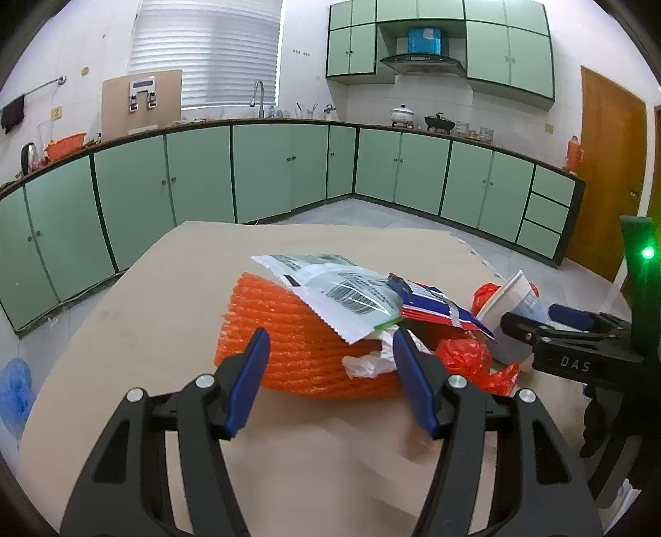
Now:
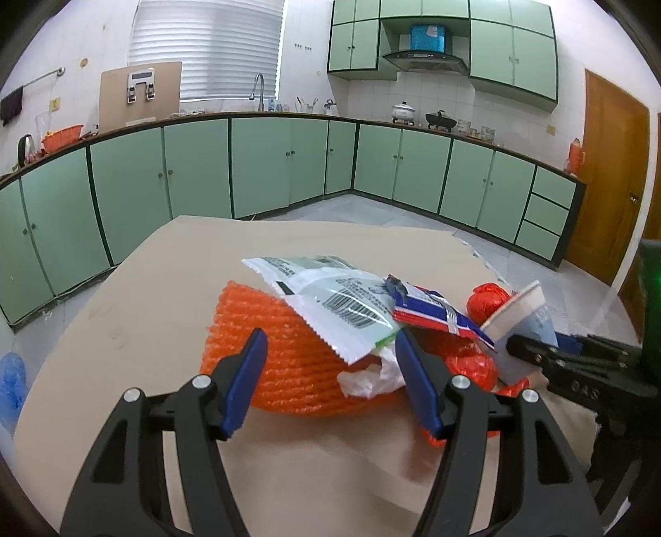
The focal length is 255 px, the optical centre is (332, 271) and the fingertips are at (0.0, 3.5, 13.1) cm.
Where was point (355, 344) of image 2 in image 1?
[357, 328]
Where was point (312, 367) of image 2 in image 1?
[319, 352]
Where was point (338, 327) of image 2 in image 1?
[341, 314]
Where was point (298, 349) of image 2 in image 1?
[306, 334]
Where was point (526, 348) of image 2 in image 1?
[517, 326]
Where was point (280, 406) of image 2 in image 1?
[290, 386]
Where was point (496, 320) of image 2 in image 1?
[491, 310]
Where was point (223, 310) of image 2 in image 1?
[238, 298]
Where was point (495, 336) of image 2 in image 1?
[492, 325]
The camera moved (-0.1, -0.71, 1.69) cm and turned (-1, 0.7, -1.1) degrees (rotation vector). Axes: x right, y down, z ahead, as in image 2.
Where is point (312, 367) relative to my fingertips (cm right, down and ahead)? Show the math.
Match in image 1: (319, 352)
Lens distortion: too large to triangulate
Depth by eye ≈ 13.2 cm
Right of the camera ≈ -1.1 cm
Down from the camera ≈ 5.3 cm
Offset = (right, down, depth) − fingertips = (-1.1, 5.3, 13.2) − (0.0, 3.5, 13.1) = (-1.1, 1.8, 0.1) cm
Between the fingers? maybe
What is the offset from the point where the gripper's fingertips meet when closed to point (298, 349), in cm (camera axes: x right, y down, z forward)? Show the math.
Match in image 1: (306, 334)
Lens distortion: too large to triangulate
Depth by eye ≈ 13.4 cm
Right of the camera ≈ -1.9 cm
Down from the camera ≈ 4.3 cm
Offset = (right, down, depth) − fingertips = (-1.9, 4.3, 13.4) − (0.0, 3.5, 13.1) = (-1.9, 0.8, 0.3) cm
Between the fingers? yes
